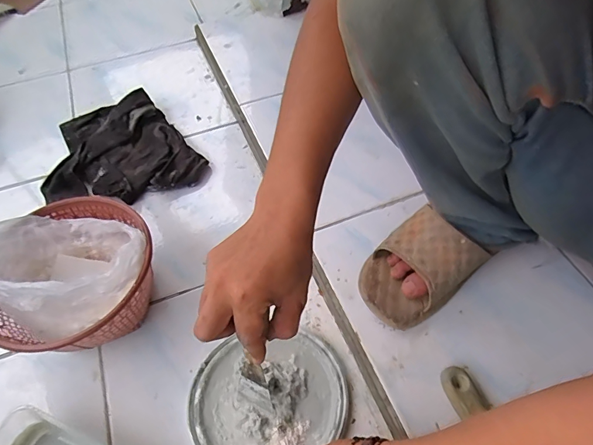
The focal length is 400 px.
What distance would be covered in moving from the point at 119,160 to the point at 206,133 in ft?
0.501

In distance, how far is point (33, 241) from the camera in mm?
490

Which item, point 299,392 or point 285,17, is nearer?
point 299,392

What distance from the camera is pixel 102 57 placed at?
899 millimetres

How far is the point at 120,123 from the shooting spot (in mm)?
712

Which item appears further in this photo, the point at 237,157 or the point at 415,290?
the point at 237,157

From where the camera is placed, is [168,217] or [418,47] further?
[168,217]

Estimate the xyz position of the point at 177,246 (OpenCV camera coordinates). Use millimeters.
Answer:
(-172, 36, 585)

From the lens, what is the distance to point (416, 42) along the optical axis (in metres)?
0.218

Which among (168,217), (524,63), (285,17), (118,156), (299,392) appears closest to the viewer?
(524,63)

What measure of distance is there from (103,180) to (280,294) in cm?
47.7

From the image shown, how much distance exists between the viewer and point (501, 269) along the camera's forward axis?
1.644 feet

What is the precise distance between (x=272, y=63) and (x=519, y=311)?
62.0cm

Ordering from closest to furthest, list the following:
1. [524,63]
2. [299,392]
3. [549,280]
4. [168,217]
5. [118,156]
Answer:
1. [524,63]
2. [299,392]
3. [549,280]
4. [168,217]
5. [118,156]

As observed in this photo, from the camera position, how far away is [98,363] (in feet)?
1.589

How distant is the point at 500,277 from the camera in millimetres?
494

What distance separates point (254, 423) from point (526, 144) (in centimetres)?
36.8

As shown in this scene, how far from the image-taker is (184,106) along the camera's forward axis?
77.4 cm

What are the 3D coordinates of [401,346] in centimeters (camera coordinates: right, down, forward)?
(12.2, 14.3, 44.7)

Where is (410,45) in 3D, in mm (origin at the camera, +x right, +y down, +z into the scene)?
(63, -97, 221)

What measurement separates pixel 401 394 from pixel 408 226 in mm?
197

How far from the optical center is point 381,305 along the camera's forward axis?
462mm

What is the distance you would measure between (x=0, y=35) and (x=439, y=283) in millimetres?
1097
